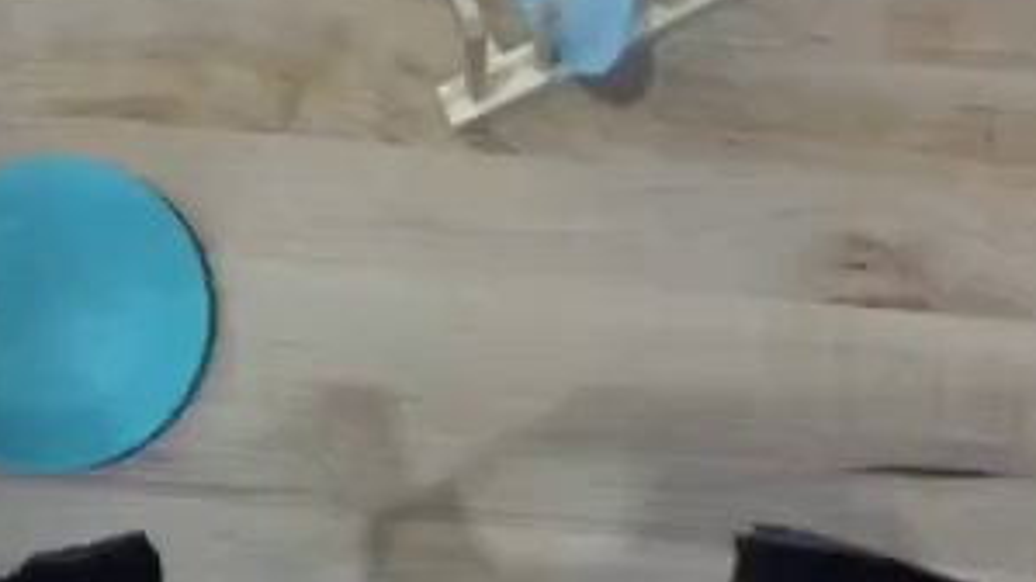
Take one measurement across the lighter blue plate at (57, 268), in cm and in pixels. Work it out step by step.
Real size ~ 11.4 cm
Opposite edges: (58, 157), (58, 469)
Size in the image = 469 - 157 = 312 px
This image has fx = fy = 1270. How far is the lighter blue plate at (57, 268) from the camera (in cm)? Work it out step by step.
Distance from the camera = focal length * real size / size in the image = 1270 * 11.4 / 312 = 46.4 cm
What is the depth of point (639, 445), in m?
0.463
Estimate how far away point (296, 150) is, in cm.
46.6
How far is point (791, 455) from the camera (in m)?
0.462
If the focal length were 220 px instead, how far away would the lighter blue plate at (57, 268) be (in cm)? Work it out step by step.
Distance from the camera = focal length * real size / size in the image = 220 * 11.4 / 312 = 8.0 cm
